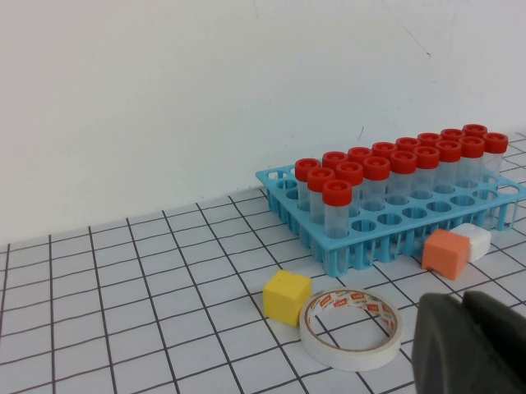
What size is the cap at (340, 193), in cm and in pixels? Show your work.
Actual size ≈ 2.8 cm
Edge pixels: (322, 193), (351, 193)
Size in the image = 351 - 322 = 29 px
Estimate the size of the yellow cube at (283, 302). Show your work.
Actual size ≈ 4.6 cm
Edge pixels: (277, 320), (293, 274)
Size in the image = √((293 - 277)² + (320 - 274)²) = 49 px
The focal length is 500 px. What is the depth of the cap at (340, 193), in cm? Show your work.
Depth = focal length · actual size / size in the image = 500 · 2.8 / 29 = 48.3 cm
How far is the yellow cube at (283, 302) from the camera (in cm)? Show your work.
Depth = focal length · actual size / size in the image = 500 · 4.6 / 49 = 46.9 cm
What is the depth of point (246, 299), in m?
0.506
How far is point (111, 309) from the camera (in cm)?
50.1
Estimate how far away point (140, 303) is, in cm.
50.8
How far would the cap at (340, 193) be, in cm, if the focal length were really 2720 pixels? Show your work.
Depth = focal length · actual size / size in the image = 2720 · 2.8 / 29 = 262.6 cm
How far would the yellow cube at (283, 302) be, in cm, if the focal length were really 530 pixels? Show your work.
Depth = focal length · actual size / size in the image = 530 · 4.6 / 49 = 49.8 cm
